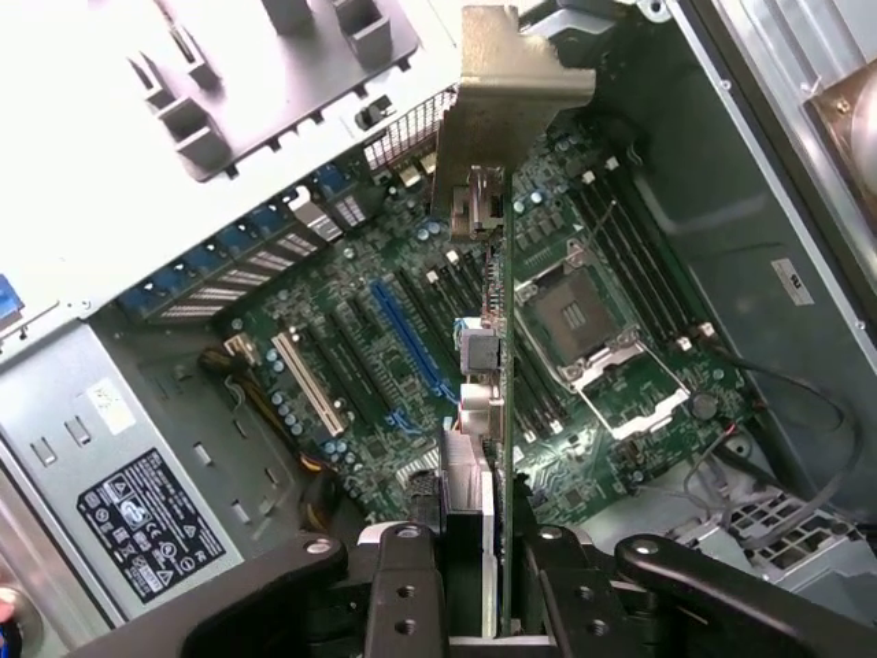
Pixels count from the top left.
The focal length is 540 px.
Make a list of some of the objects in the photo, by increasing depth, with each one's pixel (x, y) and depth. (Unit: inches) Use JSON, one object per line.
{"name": "grey plastic panel", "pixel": [74, 411], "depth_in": 10.4}
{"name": "grey plastic panel", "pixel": [728, 217], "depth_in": 12.9}
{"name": "grey plastic panel", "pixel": [256, 70], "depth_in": 16.3}

